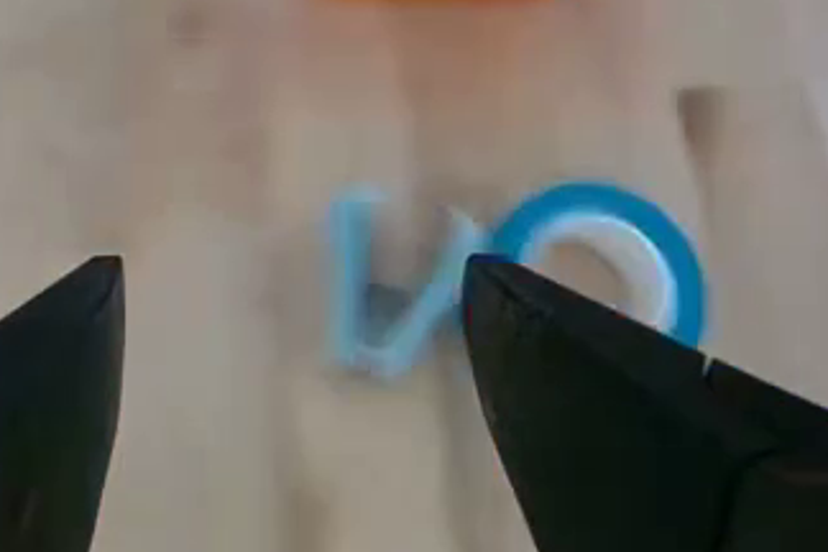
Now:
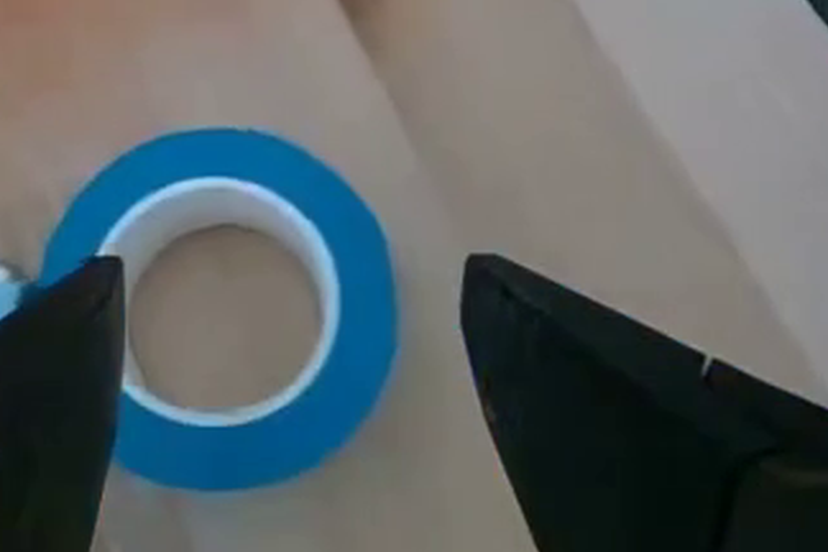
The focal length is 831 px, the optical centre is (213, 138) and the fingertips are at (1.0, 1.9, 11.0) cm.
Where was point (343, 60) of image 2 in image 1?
[678, 166]
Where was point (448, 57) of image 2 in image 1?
[747, 187]
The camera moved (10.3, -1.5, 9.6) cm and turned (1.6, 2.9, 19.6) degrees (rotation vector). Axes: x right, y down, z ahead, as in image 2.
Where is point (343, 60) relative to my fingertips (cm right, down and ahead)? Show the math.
In image 1: (678, 166)
Lens distortion: small
Corrected for the turn = (678, 166) rotated by (-1.6, -2.9, -19.6) degrees = (611, 41)
Parallax in x = 611 - 343 = 268 px
Pixels from centre = 611 - 213 = 398 px
Depth = (focal length * move right - pixels from centre * move ahead) / parallax = (831 * 10.3 - 398 * 9.6) / 268 = (8559.3 - 3820.8) / 268 = 4738.5 / 268 = 17.7 cm
Right of the camera = (x - centre x) * depth / focal length = (343 - 213) * 17.7 / 831 = 2.8 cm
Down from the camera = (y - centre y) * depth / focal length = (60 - 138) * 17.7 / 831 = -1.7 cm
Offset = (right, down, depth) - fingertips = (2.8, -1.7, 17.7) - (1.0, 1.9, 11.0) = (1.8, -3.6, 6.7) cm
If I closed now, would that point be between the fingertips? no
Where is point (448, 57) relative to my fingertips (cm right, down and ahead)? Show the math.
In image 1: (747, 187)
Lens distortion: small
Corrected for the turn = (747, 187) rotated by (-1.6, -2.9, -19.6) degrees = (680, 39)
Parallax in x = 680 - 448 = 232 px
Pixels from centre = 680 - 213 = 467 px
Depth = (focal length * move right - pixels from centre * move ahead) / parallax = (831 * 10.3 - 467 * 9.6) / 232 = (8559.3 - 4483.2) / 232 = 4076.1 / 232 = 17.6 cm
Right of the camera = (x - centre x) * depth / focal length = (448 - 213) * 17.6 / 831 = 5.0 cm
Down from the camera = (y - centre y) * depth / focal length = (57 - 138) * 17.6 / 831 = -1.7 cm
Offset = (right, down, depth) - fingertips = (5.0, -1.7, 17.6) - (1.0, 1.9, 11.0) = (4.0, -3.6, 6.6) cm
If I closed now, would that point be between the fingertips? no
